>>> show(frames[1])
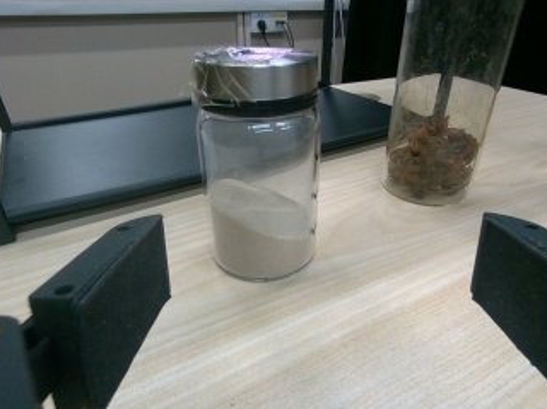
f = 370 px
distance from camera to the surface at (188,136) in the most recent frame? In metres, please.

0.35

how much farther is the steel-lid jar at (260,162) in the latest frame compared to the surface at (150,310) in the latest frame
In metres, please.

0.07

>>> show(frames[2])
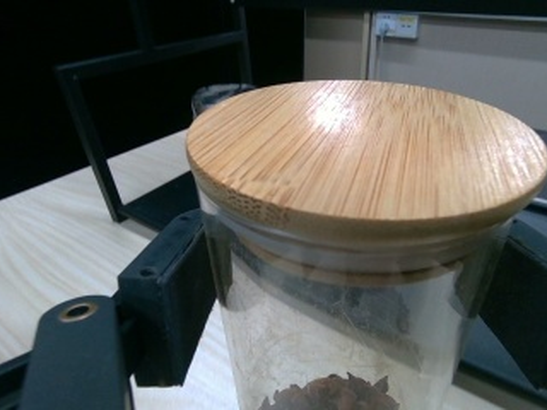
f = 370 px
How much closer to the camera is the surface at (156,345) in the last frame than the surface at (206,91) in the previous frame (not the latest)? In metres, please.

0.08

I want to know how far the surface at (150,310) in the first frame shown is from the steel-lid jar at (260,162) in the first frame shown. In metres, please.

0.09

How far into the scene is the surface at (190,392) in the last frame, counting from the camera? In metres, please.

0.20

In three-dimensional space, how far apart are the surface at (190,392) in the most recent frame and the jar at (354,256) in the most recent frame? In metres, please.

0.19

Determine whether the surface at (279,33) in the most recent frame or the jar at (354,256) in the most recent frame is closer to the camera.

jar at (354,256) in the most recent frame

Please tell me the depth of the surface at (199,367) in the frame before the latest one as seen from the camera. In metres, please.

0.15

